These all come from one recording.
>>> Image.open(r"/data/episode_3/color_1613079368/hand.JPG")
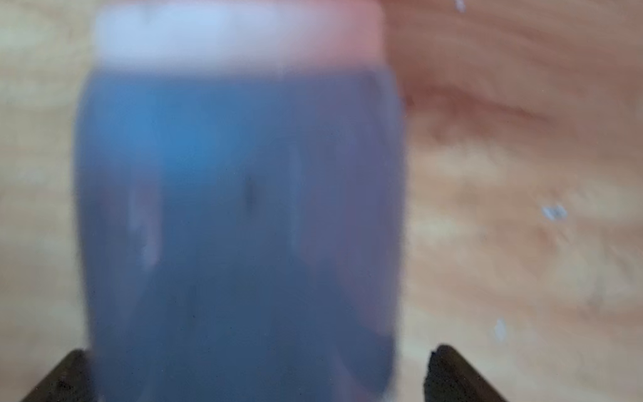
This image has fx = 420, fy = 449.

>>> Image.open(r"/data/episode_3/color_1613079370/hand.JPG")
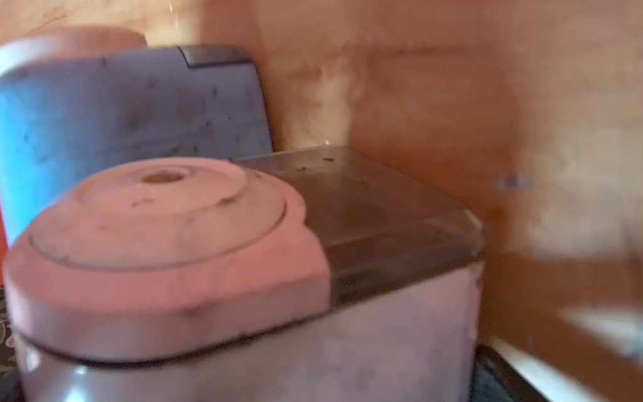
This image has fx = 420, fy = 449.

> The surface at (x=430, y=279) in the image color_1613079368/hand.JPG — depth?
roughly 15.7 cm
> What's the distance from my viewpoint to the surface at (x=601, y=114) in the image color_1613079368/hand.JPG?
roughly 15.1 cm
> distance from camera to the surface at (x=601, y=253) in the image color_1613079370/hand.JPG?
roughly 9.1 cm
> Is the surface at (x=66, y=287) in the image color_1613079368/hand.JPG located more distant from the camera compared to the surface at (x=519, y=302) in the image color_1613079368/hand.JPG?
no
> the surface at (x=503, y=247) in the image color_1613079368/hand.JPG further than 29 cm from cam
no
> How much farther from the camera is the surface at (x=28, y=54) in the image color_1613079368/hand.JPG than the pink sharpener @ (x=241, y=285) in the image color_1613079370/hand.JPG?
5.2 cm
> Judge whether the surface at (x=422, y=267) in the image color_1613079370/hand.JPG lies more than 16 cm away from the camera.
no
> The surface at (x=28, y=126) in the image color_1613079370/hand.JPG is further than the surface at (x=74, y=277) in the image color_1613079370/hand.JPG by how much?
roughly 4.6 cm
